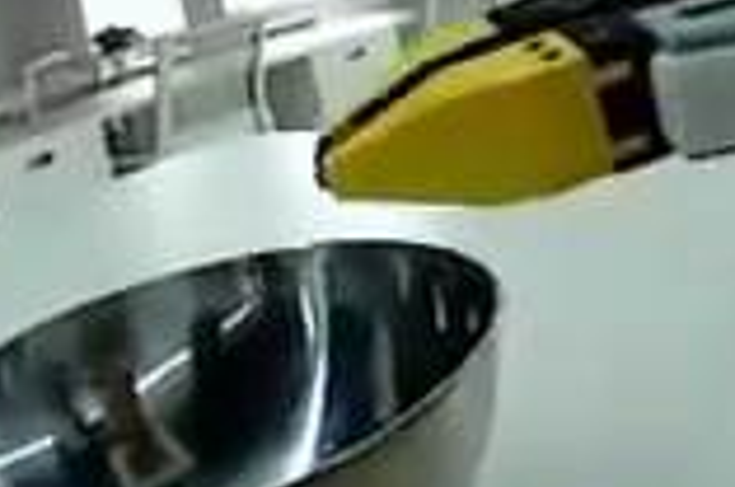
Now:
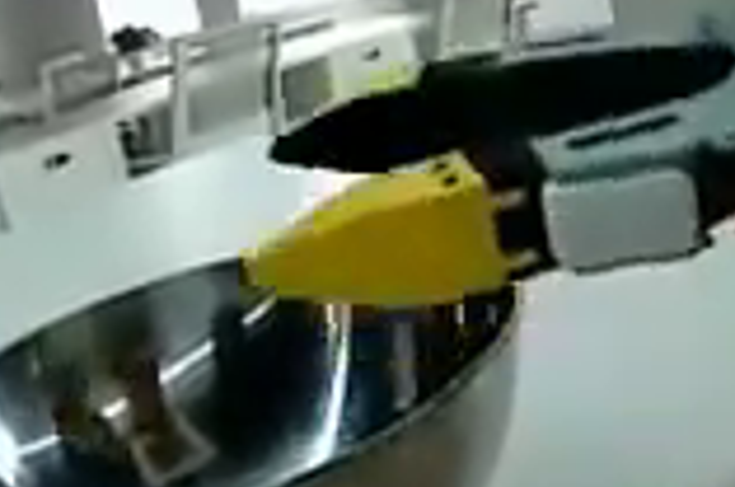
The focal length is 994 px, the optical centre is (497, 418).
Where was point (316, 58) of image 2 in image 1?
[299, 56]
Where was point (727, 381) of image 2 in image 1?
[717, 382]
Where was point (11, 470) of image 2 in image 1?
out of view
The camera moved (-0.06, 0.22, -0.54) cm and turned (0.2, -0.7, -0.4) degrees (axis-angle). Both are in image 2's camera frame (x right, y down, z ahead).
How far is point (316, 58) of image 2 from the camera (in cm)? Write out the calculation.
Match in image 1: (299, 56)
Lens distortion: too large to triangulate
Estimated depth ≈ 283.4 cm
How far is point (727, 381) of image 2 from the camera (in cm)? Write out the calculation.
Match in image 1: (717, 382)
Lens distortion: small
Corrected for the turn = (717, 382) rotated by (-0.2, 0.7, 0.4) degrees = (730, 387)
Parallax in y = 387 - 381 = 6 px, too small to triangulate
Estimated depth ≈ 40.2 cm
